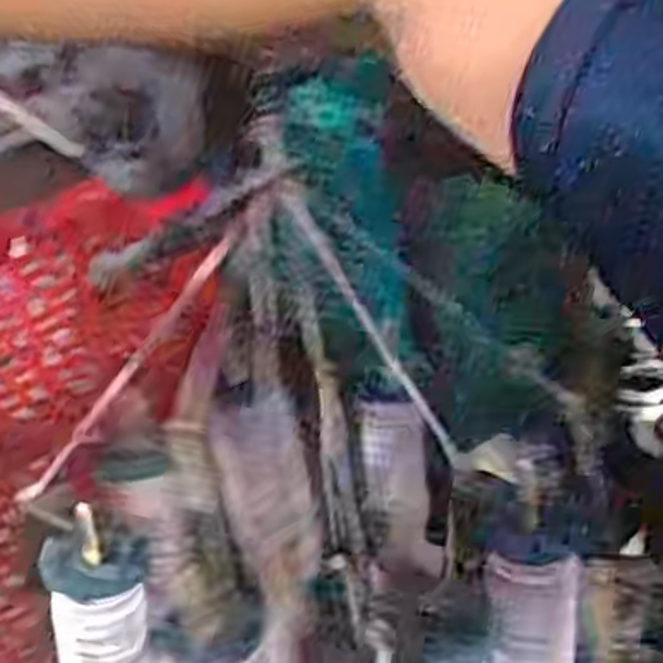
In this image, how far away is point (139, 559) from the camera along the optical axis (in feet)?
1.697

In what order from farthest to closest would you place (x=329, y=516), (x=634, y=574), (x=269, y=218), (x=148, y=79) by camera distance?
(x=329, y=516)
(x=634, y=574)
(x=269, y=218)
(x=148, y=79)

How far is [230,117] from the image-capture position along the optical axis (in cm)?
44.9

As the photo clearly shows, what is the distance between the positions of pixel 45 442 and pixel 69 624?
198mm

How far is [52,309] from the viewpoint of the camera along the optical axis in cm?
67.2

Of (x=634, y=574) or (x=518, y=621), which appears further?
(x=634, y=574)

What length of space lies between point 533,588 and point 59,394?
32.1 cm

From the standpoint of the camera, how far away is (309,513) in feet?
2.193

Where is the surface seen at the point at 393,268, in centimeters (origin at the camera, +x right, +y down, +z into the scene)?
(2.6, -2.7, 49.2)

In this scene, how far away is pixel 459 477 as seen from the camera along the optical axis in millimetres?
496

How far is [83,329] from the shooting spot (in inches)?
27.29

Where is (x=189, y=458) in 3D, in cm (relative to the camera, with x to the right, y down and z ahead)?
(-6.9, 6.1, 56.7)

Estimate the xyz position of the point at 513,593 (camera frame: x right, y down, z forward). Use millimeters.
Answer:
(77, 111, 493)

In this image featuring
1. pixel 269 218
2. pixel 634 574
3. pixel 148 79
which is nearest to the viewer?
pixel 148 79

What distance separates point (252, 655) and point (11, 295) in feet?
0.949

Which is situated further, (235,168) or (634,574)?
(634,574)

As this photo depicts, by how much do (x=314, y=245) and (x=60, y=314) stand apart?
25.5 cm

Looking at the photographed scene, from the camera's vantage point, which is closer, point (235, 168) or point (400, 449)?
point (235, 168)

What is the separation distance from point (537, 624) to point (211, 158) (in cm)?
24.4

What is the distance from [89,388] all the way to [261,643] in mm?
285

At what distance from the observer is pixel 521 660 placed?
20.42 inches

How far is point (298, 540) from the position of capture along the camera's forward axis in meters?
0.683

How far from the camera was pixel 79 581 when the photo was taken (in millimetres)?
496
